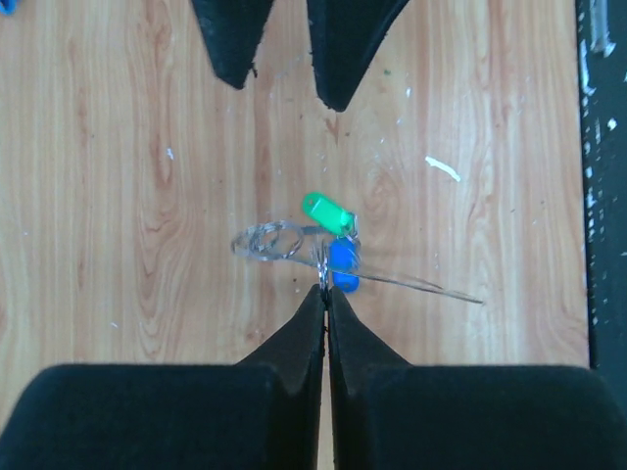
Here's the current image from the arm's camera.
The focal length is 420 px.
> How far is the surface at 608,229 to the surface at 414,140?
6.8 inches
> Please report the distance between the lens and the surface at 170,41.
15.5 inches
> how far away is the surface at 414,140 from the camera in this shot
14.0 inches
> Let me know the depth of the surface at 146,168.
15.5 inches
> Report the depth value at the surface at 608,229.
13.0 inches
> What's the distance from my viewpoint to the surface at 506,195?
13.5 inches
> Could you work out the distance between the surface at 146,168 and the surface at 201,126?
2.5 inches
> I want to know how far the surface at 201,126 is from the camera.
15.2 inches
